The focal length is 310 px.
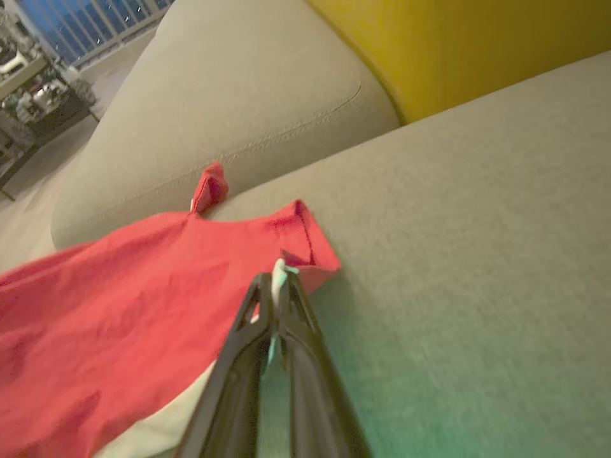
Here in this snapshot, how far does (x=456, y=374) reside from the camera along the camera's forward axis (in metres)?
0.129

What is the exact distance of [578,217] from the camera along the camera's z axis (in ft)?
0.523

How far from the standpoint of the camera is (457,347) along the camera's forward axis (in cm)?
13.6

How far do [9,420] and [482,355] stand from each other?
24.6 centimetres

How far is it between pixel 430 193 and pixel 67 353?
0.245m

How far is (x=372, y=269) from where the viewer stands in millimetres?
172

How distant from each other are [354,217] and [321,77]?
285 millimetres

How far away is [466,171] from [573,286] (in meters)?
0.086

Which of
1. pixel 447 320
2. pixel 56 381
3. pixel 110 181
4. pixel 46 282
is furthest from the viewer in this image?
pixel 110 181

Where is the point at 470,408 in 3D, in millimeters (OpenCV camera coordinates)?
(60, 66, 121)

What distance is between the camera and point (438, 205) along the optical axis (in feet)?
0.620

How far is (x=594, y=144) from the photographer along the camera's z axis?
18.8cm

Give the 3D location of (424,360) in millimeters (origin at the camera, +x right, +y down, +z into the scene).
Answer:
(49, 54, 136)

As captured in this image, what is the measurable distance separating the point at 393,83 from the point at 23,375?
432 millimetres

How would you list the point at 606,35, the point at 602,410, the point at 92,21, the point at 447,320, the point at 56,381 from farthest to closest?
the point at 92,21 > the point at 606,35 > the point at 56,381 > the point at 447,320 > the point at 602,410

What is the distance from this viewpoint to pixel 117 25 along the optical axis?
8.367 feet

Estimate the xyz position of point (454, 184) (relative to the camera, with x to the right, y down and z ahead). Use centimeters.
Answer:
(8.8, -2.6, 19.7)

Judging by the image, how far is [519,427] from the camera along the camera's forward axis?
0.114 m

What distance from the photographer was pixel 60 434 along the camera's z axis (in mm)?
144

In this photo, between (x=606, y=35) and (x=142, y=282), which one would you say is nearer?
(x=142, y=282)

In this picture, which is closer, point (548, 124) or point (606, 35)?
point (548, 124)

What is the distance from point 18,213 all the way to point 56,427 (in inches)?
69.06
